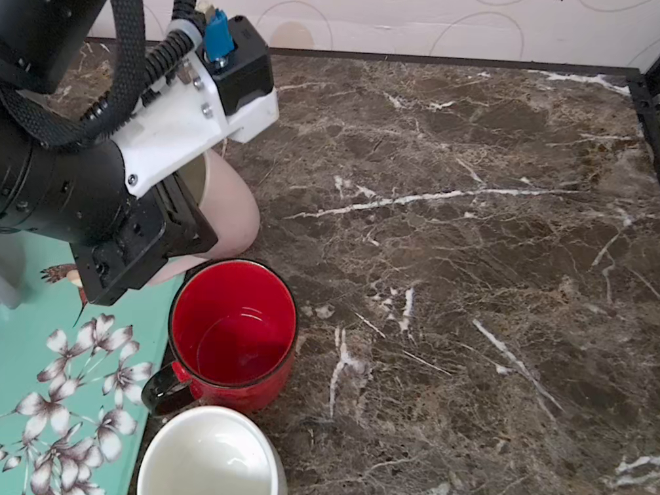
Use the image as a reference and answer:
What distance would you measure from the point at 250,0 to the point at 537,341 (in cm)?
46.5

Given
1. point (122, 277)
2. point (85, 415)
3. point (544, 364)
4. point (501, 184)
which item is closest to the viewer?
point (122, 277)

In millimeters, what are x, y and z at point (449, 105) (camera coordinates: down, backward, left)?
(-142, -530, -122)

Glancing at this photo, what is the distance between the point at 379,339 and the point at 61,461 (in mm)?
270

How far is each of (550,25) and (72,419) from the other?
627 mm

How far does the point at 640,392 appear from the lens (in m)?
0.392

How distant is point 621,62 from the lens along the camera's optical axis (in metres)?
0.610

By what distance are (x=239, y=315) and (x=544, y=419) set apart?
243 mm

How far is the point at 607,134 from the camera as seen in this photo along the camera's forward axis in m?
0.529

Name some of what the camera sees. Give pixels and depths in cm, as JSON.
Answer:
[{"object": "upright white mug", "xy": [204, 488], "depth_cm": 24.1}, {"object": "pink mug", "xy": [231, 200], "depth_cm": 34.3}]

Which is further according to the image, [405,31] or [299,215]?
[405,31]

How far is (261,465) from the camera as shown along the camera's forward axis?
248 mm

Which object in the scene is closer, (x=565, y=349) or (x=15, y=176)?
(x=15, y=176)

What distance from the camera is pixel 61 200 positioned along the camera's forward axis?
0.177 m

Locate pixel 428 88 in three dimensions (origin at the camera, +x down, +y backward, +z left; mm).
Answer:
(-164, -540, -102)

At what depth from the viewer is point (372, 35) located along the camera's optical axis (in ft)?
1.904

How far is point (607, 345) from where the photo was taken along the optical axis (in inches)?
16.10

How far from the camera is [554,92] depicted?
0.553 meters
